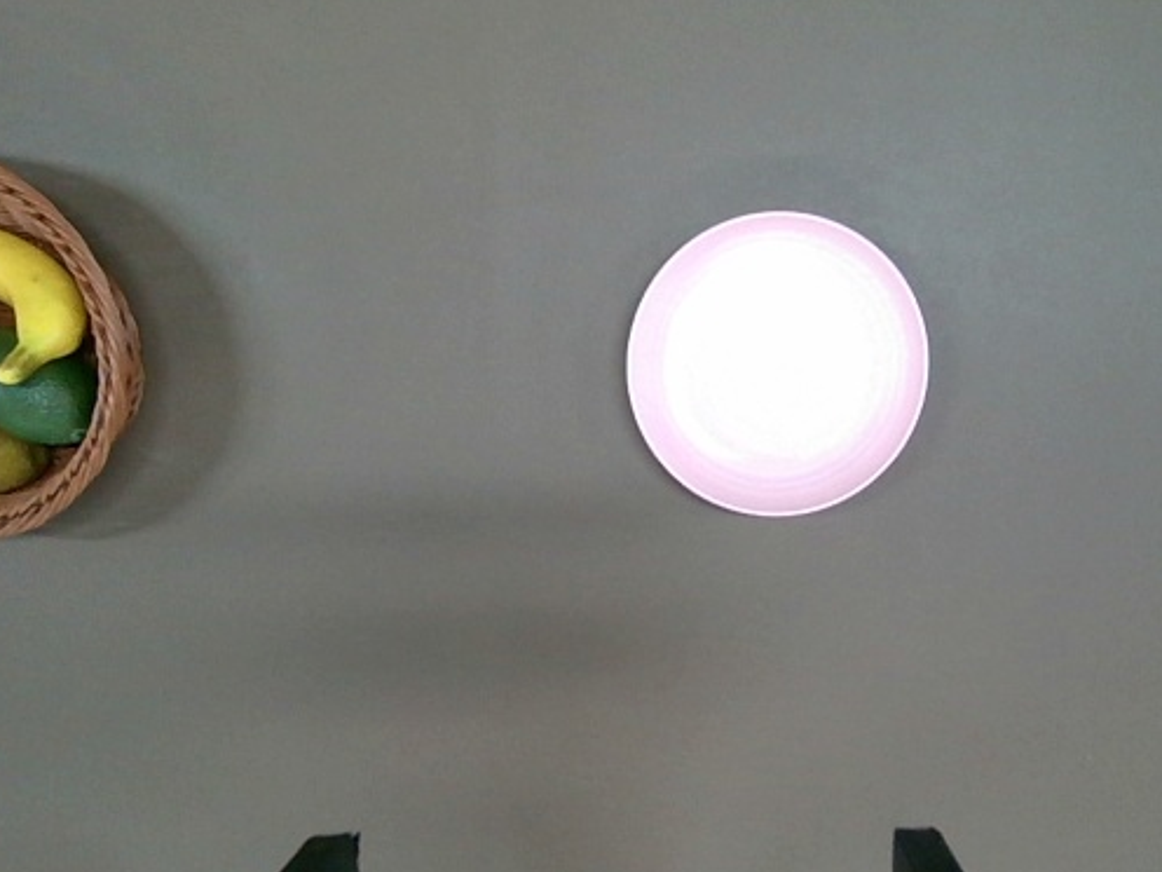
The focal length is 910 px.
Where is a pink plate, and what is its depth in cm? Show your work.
Position in the image: (781, 366)
Edge pixels: (777, 212), (777, 516)
Size in pixels = 516 - 212 = 304 px
Physical size: about 19.9 cm
Depth = focal length * physical size / size in pixels = 910 * 19.9 / 304 = 59.6 cm
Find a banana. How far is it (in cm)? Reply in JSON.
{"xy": [15, 291], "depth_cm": 55.4}
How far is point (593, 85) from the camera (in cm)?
58.9
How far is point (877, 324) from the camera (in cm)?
60.2
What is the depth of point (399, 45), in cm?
58.7
